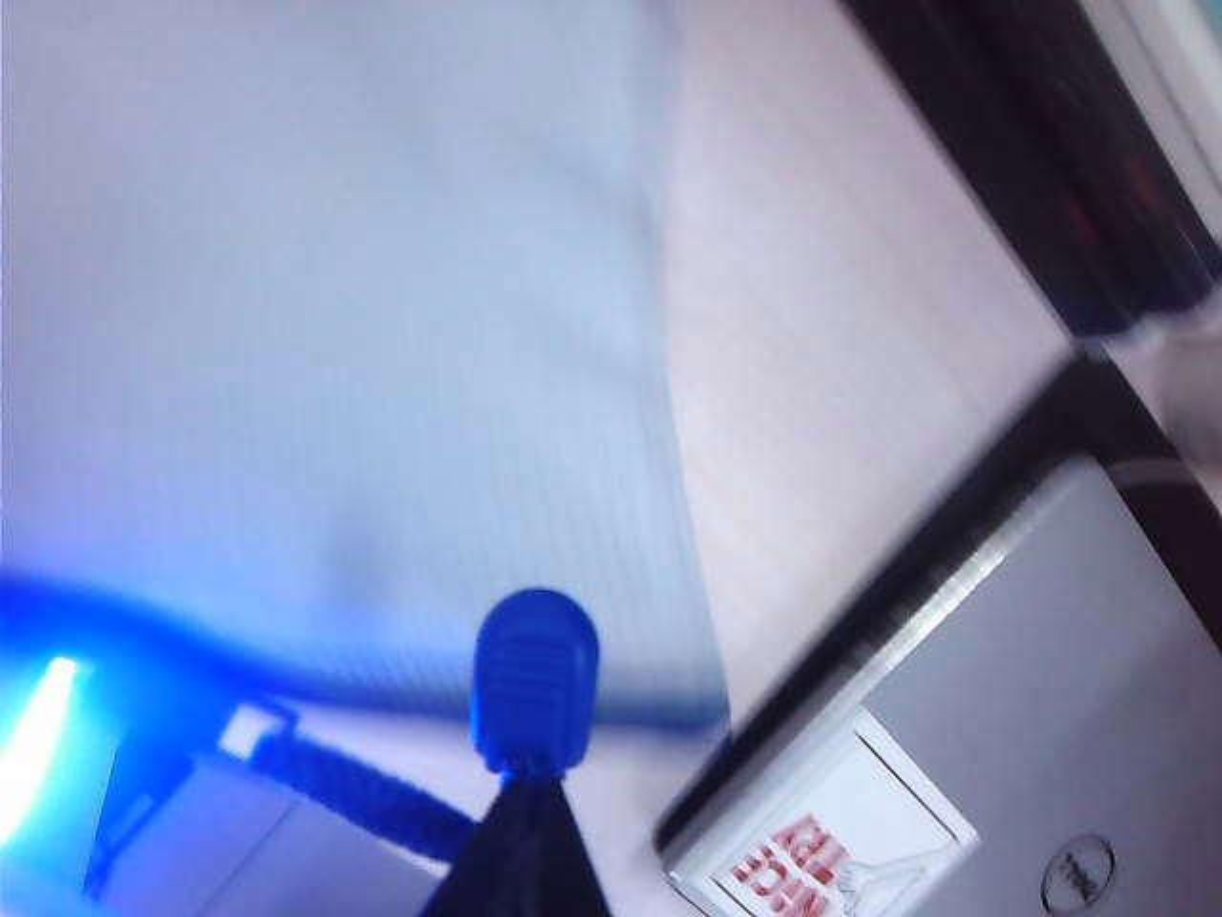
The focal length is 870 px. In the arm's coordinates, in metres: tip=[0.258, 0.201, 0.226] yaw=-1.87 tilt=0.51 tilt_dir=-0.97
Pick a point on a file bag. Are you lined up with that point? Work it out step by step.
File bag: pixel (323, 344)
Spot straight below the gripper: (405, 480)
Error right in the picture ~ -0.023 m
Error up in the picture ~ 0.043 m
Picture right, in the arm's axes = (cos(yaw), sin(yaw)) = (cos(-1.87), sin(-1.87)) = (-0.295, -0.956)
Picture up, in the arm's axes = (-sin(yaw), cos(yaw)) = (0.956, -0.295)
Move = error right * picture right + error up * picture up = -0.023 * (-0.295, -0.956) + 0.043 * (0.956, -0.295) = (0.048, 0.009) m
New position = tip + move = (0.258, 0.201) + (0.048, 0.009) = (0.306, 0.210) m
Distance to move = sqrt(0.048**2 + 0.009**2) = 0.049 m
Lined up (within 0.02 m)? 0.049 >= 0.02, so no
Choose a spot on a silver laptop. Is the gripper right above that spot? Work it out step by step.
Silver laptop: pixel (1032, 726)
Spot straight below the gripper: (405, 480)
Error right in the picture ~ 0.240 m
Error up in the picture ~ -0.108 m
Picture right, in the arm's axes = (cos(yaw), sin(yaw)) = (cos(-1.87), sin(-1.87)) = (-0.295, -0.956)
Picture up, in the arm's axes = (-sin(yaw), cos(yaw)) = (0.956, -0.295)
Move = error right * picture right + error up * picture up = 0.240 * (-0.295, -0.956) + (-0.108) * (0.956, -0.295) = (-0.174, -0.198) m
New position = tip + move = (0.258, 0.201) + (-0.174, -0.198) = (0.084, 0.003) m
Distance to move = sqrt((-0.174)**2 + (-0.198)**2) = 0.264 m
Lined up (within 0.02 m)? 0.264 >= 0.02, so no
